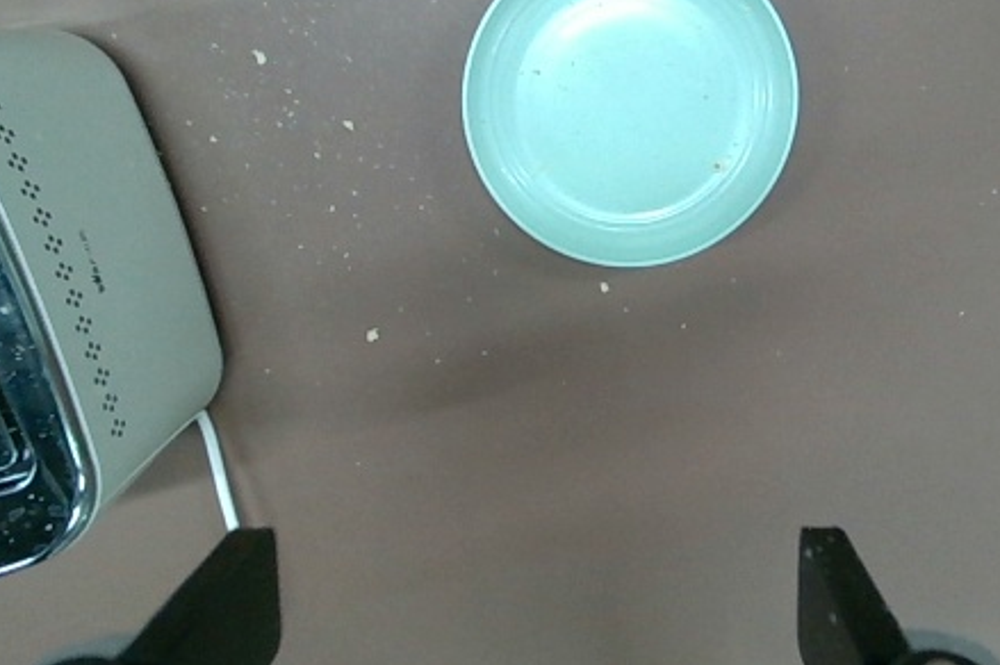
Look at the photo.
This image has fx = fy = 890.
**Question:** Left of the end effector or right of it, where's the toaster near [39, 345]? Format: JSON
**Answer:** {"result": "left"}

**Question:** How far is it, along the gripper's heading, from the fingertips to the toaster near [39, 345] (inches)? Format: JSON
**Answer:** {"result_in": 8}

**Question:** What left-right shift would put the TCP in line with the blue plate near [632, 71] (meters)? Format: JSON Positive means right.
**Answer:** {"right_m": 0.03}

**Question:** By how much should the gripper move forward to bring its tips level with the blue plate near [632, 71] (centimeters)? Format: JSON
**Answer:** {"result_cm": 38}

